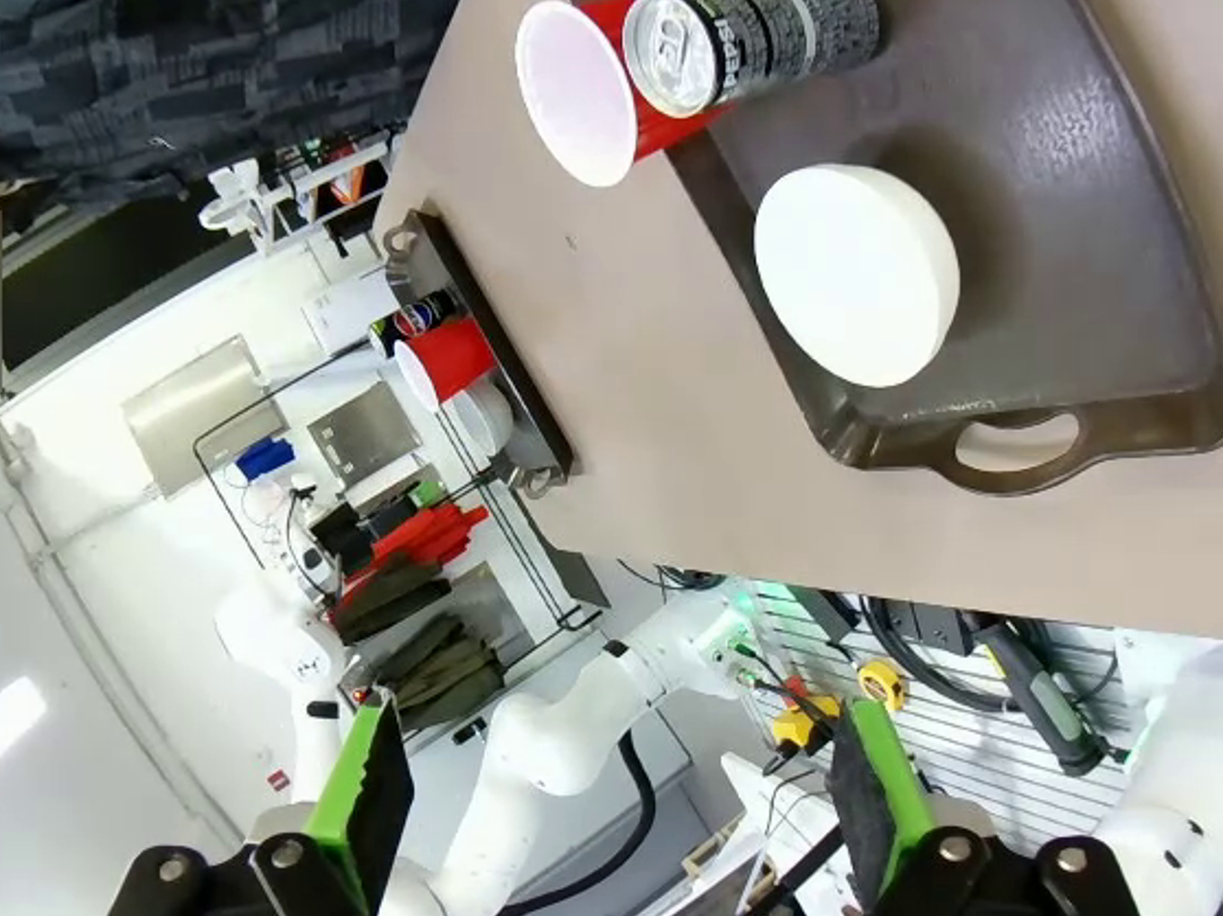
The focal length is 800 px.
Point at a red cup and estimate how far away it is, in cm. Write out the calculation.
Pixel: (446, 360)
Edges: (432, 331), (459, 390)
Apparent span = sqrt((459 - 432)^2 + (390 - 331)^2) = 65 px
Real span: about 8.1 cm
Distance from the camera = focal length * real span / apparent span = 800 * 8.1 / 65 = 99.7 cm
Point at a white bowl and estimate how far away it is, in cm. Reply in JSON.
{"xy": [853, 250], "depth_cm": 34.0}
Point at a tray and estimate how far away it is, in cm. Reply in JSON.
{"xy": [996, 99], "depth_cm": 28.3}
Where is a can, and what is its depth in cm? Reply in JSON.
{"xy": [709, 44], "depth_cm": 25.7}
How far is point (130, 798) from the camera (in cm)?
321.1
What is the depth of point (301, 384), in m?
3.634
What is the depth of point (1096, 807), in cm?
69.0
